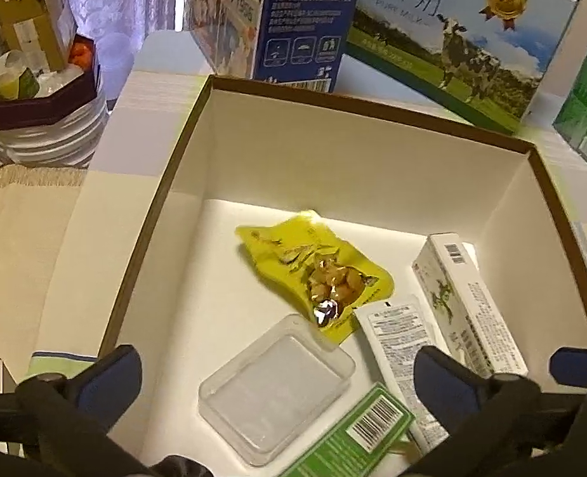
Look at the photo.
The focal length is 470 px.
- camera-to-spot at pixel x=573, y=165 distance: 53.1 cm
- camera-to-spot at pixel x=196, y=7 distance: 51.1 cm
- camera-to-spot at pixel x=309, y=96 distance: 30.7 cm
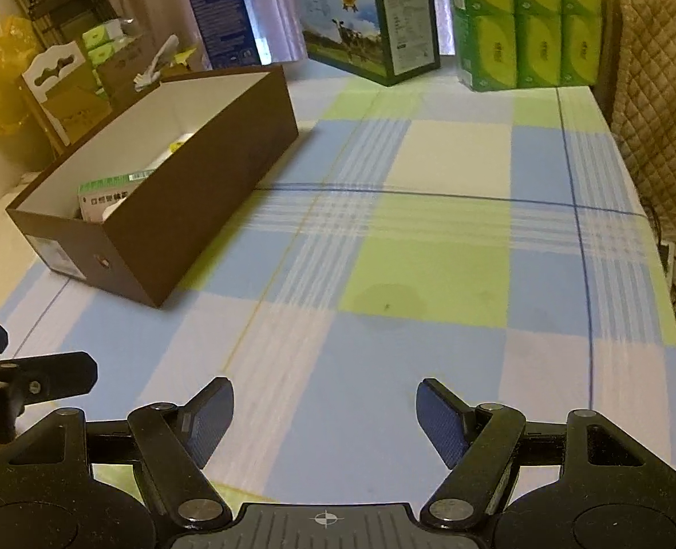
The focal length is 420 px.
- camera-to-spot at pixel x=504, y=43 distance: 56.3 cm
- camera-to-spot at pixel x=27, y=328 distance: 43.4 cm
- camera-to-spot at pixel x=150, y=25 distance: 163.6 cm
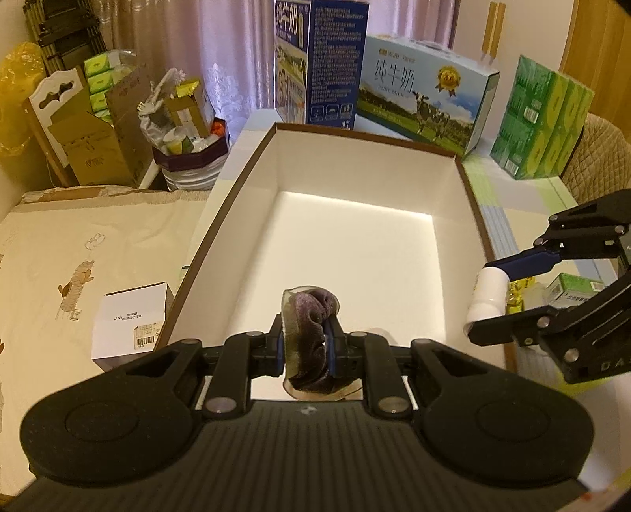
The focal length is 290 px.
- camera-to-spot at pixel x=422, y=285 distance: 34.0 cm
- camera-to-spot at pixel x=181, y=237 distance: 73.4 cm
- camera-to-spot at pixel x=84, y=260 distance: 66.6 cm
